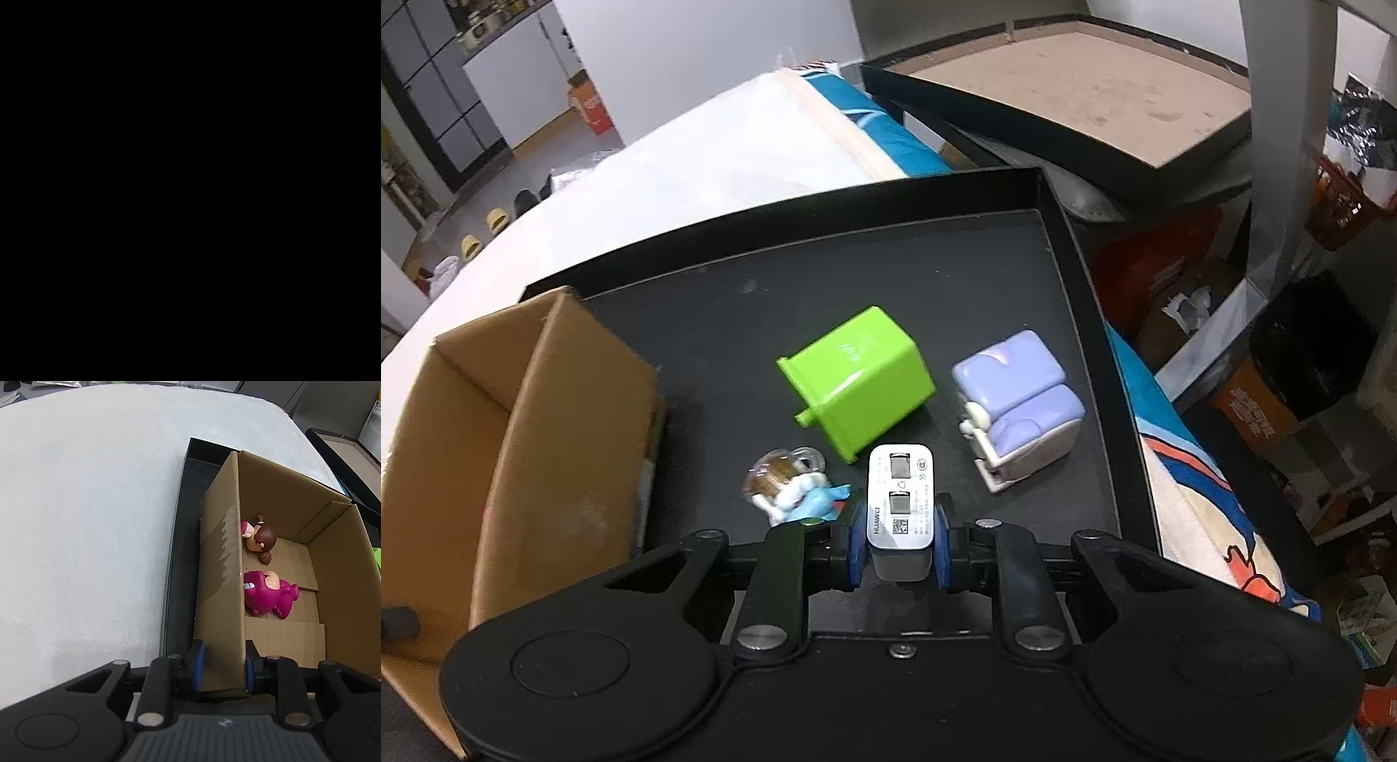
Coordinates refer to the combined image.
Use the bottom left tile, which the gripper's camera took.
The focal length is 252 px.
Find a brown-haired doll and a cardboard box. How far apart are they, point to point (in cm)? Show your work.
Brown-haired doll: pixel (261, 538), depth ≈ 25.7 cm
Cardboard box: pixel (349, 577), depth ≈ 23.6 cm
Difference across the image ≈ 9.8 cm
Depth difference = 25.7 - 23.6 = 2.1 cm
Distance = sqrt(difference across the image^2 + depth difference^2) = sqrt(9.8^2 + 2.1^2) = 10.0 cm
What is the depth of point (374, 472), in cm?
72.2
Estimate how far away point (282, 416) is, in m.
0.491
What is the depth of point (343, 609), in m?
0.238
